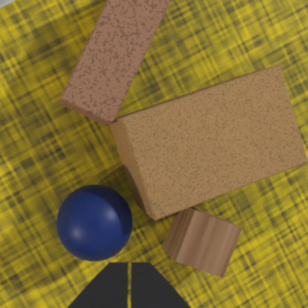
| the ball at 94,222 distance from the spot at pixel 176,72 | 10.1 centimetres. |
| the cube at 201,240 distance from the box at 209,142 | 5.6 centimetres. |
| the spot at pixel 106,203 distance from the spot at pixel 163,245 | 5.9 centimetres. |
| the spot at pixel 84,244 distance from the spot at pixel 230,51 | 14.1 centimetres. |
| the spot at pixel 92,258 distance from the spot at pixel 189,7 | 15.1 centimetres. |
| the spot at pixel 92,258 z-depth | 22.5 centimetres. |
